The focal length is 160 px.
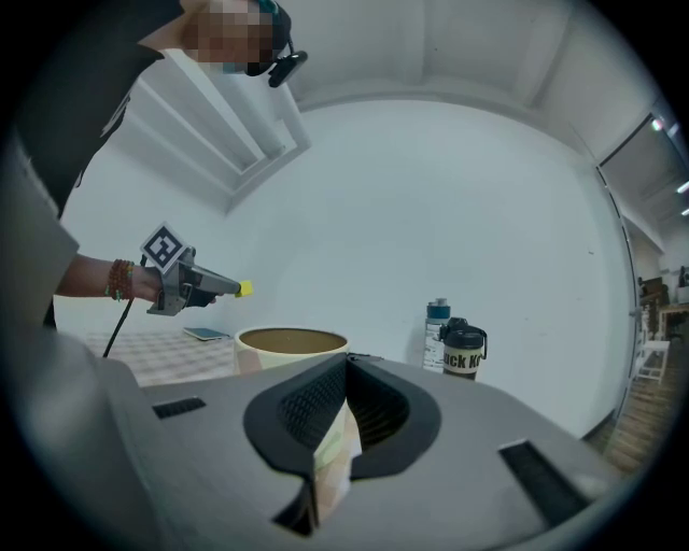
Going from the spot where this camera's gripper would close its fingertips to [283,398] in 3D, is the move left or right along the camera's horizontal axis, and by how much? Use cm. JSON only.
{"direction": "left", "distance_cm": 1.8}

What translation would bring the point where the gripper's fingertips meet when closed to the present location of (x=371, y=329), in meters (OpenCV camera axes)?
(0.106, 0.156, 0.466)

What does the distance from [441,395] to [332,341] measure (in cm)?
26.0

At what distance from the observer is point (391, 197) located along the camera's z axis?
659mm

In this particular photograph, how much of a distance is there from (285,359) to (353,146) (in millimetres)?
1009

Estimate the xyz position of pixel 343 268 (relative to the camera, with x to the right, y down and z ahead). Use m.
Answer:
(-0.003, -0.018, 0.639)

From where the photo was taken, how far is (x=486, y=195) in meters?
0.573

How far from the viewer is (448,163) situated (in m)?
0.638

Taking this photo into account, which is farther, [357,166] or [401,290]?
[357,166]

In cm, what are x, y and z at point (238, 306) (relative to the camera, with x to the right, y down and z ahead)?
(-52.7, 16.4, 71.3)

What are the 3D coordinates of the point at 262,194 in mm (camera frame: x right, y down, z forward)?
(-479, -458, 829)

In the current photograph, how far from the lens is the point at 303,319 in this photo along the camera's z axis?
2.076 ft

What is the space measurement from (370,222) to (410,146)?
0.517m

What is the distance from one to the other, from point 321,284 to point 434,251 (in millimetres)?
465

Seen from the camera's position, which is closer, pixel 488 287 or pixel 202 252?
pixel 488 287

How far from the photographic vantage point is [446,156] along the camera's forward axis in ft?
2.122

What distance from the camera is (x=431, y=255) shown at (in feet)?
1.902

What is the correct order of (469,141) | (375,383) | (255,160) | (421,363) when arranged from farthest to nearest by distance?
(255,160), (469,141), (421,363), (375,383)

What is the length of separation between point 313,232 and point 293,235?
103mm

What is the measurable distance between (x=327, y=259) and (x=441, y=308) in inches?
17.74

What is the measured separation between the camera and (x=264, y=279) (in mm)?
709

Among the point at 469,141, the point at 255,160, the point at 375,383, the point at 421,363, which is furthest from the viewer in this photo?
the point at 255,160

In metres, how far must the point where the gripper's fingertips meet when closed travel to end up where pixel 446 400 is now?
0.075

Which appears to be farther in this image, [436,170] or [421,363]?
[436,170]

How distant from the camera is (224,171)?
832 mm

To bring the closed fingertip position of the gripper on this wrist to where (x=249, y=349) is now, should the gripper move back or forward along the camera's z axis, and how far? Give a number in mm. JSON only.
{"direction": "forward", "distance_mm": 55}

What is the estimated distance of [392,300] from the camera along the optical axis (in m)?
0.578
